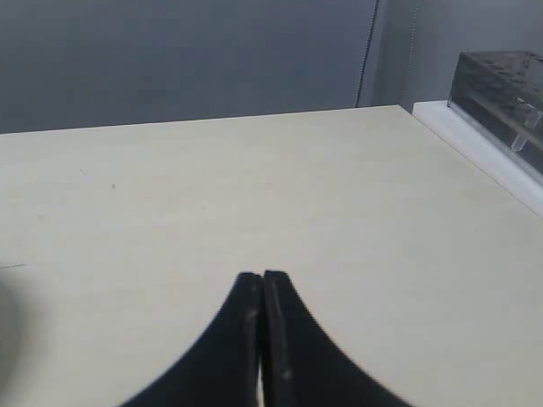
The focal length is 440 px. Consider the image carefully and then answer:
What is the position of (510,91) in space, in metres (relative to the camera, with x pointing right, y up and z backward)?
(0.296, 0.139, -0.550)

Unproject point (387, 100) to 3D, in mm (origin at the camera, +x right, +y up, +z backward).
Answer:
(273, 244, -1036)

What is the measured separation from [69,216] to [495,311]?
1.356 ft

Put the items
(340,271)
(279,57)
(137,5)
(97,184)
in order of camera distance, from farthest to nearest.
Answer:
(279,57) > (137,5) > (97,184) > (340,271)

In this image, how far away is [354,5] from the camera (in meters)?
0.90

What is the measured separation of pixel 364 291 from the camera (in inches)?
15.11

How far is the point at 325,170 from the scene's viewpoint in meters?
0.55

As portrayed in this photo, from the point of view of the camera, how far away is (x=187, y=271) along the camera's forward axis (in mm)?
401

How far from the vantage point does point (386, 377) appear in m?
0.32

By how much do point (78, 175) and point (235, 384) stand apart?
20.50 inches

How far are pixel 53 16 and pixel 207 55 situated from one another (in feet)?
0.93

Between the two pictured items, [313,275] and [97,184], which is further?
[97,184]

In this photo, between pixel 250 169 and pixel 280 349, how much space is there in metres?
0.48

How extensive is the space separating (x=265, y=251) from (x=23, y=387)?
217 millimetres

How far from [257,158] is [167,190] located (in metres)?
0.13

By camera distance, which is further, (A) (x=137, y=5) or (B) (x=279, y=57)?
(B) (x=279, y=57)

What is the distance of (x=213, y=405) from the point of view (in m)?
0.06

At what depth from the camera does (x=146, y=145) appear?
1.970 feet

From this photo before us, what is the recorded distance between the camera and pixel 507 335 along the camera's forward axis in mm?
348

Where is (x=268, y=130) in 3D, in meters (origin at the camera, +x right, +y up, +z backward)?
(-0.005, 0.108, -0.646)

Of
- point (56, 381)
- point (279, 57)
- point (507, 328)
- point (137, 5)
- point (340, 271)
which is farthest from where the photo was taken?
point (279, 57)

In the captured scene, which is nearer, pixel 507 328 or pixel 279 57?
pixel 507 328

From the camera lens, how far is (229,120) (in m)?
0.67
